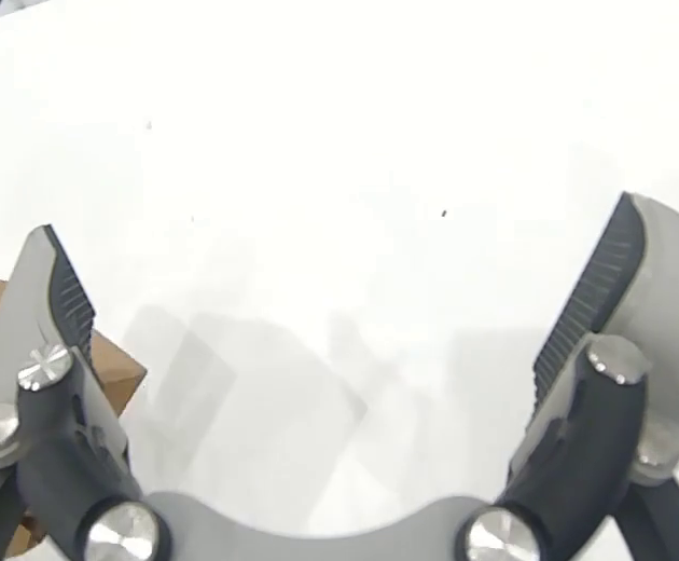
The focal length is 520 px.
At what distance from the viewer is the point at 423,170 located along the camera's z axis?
0.947ft

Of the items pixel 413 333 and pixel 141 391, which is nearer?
pixel 413 333

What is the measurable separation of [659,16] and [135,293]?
35.1 cm

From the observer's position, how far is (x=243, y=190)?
13.30 inches

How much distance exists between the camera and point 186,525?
6.3 centimetres

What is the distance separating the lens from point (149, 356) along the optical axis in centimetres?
33.4

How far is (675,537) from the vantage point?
0.264 feet

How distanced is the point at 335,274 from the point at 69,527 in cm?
23.4

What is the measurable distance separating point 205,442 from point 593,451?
26.3 cm

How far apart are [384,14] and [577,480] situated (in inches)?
12.80

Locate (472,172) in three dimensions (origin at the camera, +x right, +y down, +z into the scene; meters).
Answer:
(0.074, -0.059, 0.277)

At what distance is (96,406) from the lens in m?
0.085

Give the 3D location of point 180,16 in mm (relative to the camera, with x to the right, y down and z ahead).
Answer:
(-134, -231, 413)

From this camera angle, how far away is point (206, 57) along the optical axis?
1.266ft

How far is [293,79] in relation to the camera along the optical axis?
0.344 m

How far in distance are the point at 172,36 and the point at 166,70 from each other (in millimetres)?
36

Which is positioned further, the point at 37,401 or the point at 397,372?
the point at 397,372

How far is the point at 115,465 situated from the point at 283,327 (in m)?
0.221

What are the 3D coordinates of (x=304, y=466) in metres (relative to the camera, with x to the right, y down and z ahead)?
(-0.015, 0.092, 0.277)

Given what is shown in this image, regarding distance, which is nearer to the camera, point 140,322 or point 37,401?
point 37,401

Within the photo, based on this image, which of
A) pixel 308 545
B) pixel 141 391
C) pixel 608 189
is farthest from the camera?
pixel 141 391

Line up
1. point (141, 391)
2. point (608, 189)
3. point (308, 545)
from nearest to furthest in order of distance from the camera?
point (308, 545), point (608, 189), point (141, 391)

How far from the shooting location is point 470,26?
29.8 cm
